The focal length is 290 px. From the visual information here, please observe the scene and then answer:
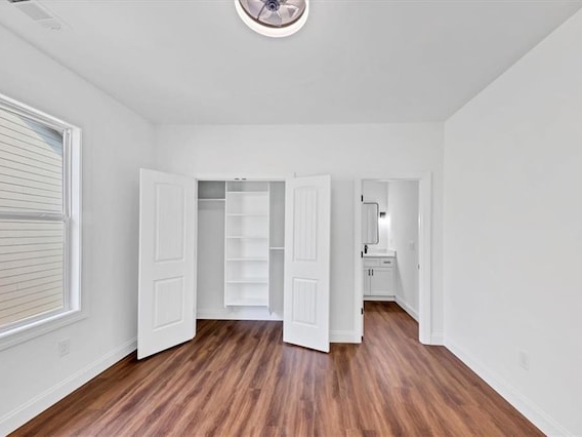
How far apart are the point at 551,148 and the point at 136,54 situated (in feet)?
10.3

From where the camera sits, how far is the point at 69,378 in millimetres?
2481

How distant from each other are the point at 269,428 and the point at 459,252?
260 cm

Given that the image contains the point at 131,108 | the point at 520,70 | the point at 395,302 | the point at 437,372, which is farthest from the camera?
the point at 395,302

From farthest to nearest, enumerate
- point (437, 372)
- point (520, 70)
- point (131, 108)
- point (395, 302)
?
point (395, 302) > point (131, 108) > point (437, 372) > point (520, 70)

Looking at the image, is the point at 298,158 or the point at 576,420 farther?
the point at 298,158

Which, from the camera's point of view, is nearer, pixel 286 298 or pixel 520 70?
pixel 520 70

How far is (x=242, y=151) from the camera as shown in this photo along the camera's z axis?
151 inches

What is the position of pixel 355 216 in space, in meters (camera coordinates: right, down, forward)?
(0.83, -0.02, 3.65)

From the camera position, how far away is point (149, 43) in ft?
6.94

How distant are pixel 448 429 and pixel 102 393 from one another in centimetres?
279

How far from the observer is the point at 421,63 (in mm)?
2275

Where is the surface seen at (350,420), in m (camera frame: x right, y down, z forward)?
(0.45, 1.51, 2.12)

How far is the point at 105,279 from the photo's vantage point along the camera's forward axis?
2933 millimetres

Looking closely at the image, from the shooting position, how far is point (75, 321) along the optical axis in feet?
8.37

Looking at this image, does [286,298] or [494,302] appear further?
[286,298]

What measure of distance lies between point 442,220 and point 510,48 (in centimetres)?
197

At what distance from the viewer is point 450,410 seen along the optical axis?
222 cm

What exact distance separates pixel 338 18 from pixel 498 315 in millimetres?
2714

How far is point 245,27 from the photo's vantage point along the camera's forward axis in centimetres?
190

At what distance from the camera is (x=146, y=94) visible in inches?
117

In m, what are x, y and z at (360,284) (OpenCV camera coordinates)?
(0.89, 0.84, 3.61)

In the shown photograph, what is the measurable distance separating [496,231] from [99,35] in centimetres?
354
